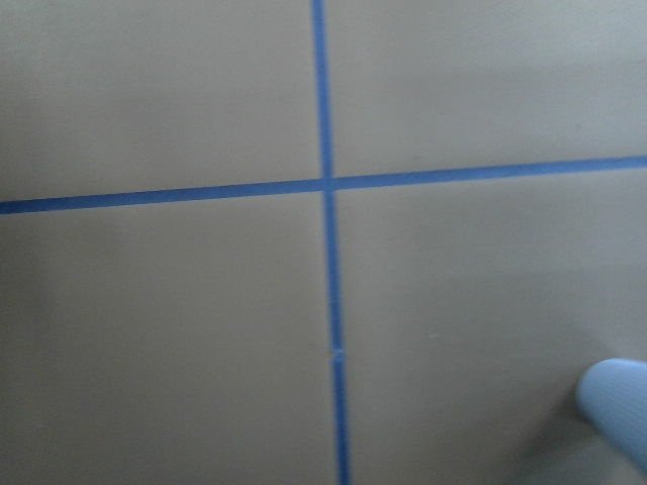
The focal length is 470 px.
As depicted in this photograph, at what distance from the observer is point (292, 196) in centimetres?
37.4

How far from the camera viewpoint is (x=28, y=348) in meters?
0.369

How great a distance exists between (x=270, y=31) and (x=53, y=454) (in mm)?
376

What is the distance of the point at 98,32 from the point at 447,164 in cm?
29.7

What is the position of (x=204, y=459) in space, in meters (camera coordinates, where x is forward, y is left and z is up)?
(0.370, 0.094, -0.169)

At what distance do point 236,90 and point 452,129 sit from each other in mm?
175

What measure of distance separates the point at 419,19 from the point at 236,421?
352 mm

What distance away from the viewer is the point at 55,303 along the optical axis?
0.370 metres

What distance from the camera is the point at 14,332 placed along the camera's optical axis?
1.211 feet

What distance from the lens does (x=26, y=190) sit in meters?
0.371

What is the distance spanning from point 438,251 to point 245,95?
19.8cm

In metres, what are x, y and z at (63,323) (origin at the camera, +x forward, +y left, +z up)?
(0.370, 0.205, -0.062)

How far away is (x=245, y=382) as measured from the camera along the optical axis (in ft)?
1.219

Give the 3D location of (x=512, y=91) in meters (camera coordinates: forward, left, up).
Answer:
(0.378, -0.151, 0.124)

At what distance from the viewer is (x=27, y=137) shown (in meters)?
0.371

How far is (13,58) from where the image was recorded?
1.220 feet

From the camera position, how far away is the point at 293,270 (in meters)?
0.373

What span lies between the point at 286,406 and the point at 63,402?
176 millimetres
